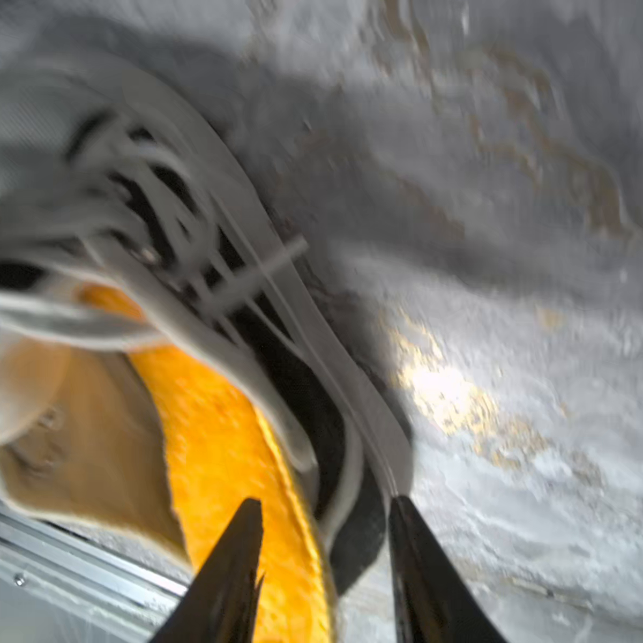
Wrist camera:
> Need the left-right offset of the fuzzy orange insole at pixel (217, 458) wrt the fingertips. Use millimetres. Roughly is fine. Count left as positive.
41
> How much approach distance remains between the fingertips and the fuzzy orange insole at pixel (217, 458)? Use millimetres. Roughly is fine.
31
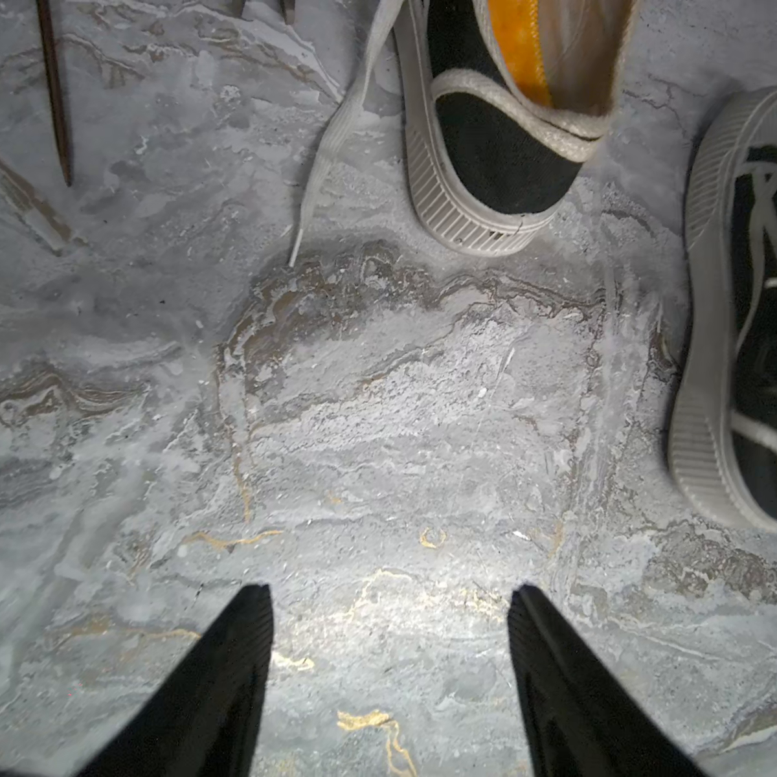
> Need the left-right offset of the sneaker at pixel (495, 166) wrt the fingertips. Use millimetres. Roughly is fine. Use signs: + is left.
-44
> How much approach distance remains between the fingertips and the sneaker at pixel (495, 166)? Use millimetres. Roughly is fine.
141
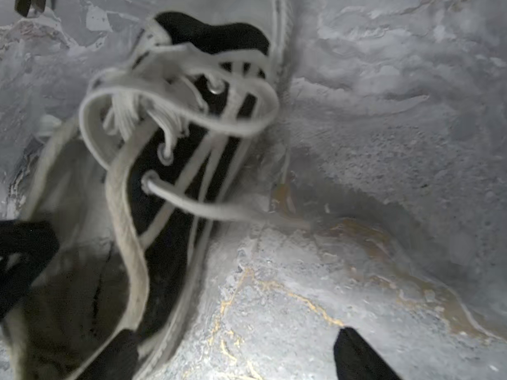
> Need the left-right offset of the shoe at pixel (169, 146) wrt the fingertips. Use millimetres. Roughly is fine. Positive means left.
35
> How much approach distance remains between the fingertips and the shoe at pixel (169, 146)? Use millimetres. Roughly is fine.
68
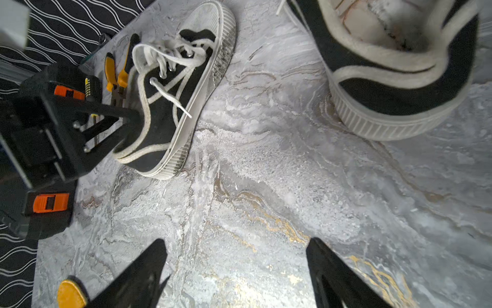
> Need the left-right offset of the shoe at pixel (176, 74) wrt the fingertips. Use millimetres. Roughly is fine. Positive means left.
83
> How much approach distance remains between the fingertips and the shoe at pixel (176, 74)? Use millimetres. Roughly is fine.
182
